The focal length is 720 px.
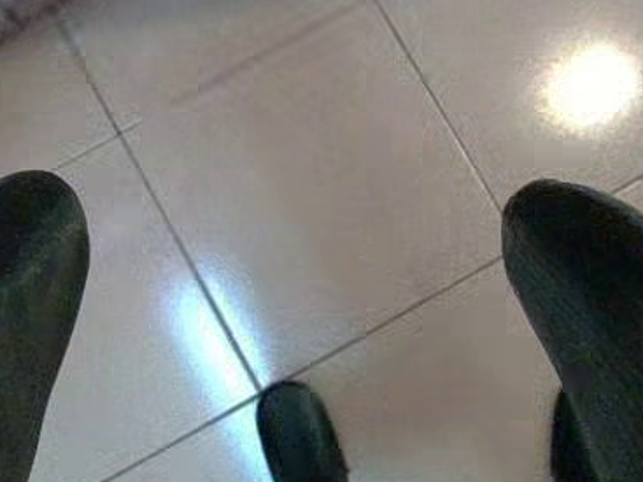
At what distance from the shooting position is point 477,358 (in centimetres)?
68.5

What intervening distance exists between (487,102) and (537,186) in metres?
0.616

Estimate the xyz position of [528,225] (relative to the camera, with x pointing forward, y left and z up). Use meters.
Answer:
(0.102, -0.029, 0.002)

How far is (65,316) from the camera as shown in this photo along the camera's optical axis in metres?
0.096

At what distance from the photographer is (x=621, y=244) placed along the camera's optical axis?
85 millimetres

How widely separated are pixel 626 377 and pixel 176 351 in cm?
63.0

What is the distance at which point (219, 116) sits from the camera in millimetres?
681

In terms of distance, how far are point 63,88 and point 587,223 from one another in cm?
66.3

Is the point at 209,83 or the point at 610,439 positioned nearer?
the point at 610,439

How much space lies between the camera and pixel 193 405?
68.0cm

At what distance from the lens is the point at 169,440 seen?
67.9 cm

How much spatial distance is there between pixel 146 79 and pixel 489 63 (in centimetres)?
33.7

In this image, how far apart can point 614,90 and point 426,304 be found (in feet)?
0.910

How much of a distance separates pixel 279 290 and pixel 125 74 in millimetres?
260

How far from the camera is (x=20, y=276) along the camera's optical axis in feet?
0.253

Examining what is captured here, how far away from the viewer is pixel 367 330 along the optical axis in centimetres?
68.1

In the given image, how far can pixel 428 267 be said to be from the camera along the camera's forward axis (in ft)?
2.252

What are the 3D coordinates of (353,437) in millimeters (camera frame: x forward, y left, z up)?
(681, -27, -184)

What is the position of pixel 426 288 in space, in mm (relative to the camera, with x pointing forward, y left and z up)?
(685, -97, -44)

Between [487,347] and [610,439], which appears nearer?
[610,439]
